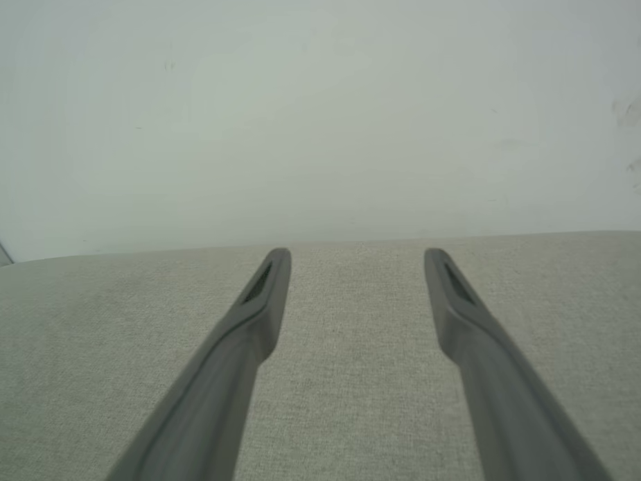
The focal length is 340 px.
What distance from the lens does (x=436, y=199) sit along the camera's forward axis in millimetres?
590

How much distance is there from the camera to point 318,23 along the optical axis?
1.650ft

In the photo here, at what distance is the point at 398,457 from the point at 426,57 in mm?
508

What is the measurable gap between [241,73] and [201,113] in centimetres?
10.6

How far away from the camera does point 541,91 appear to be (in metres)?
0.472

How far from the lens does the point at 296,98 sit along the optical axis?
56.2 centimetres

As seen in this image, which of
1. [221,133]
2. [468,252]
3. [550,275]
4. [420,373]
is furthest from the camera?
[221,133]

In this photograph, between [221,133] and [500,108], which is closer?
[500,108]

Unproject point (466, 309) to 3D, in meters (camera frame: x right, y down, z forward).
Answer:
(0.036, 0.017, 0.082)

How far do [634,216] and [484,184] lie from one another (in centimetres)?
26.4

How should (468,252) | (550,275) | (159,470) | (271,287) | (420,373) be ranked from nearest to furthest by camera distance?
(159,470), (271,287), (420,373), (550,275), (468,252)

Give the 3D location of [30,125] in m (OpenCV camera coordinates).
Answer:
(-0.579, -0.231, 0.712)

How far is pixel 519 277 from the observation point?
0.321 metres

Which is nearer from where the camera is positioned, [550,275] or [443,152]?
[550,275]

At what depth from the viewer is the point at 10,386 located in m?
0.313

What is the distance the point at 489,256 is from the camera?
1.210 ft

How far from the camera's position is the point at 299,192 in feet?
2.104

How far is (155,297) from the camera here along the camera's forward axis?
401 mm

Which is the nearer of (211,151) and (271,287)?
(271,287)

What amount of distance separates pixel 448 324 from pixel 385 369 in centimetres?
18.3

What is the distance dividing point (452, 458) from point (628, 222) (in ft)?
1.932

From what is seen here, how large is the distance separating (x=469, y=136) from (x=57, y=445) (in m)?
0.596

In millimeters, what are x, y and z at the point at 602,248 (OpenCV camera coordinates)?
(311, 9, 345)
